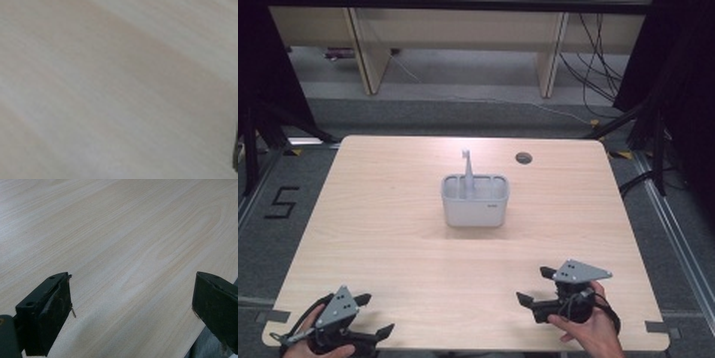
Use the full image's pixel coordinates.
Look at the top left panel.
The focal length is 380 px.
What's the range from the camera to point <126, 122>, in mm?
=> Roughly 174 mm.
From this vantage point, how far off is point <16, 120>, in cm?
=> Estimated at 17 cm.
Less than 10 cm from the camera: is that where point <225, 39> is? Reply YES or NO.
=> NO.
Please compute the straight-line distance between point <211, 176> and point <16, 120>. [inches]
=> Looks like 3 in.
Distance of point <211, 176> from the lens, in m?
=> About 0.16 m from the camera.
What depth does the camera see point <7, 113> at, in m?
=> That's 0.18 m.
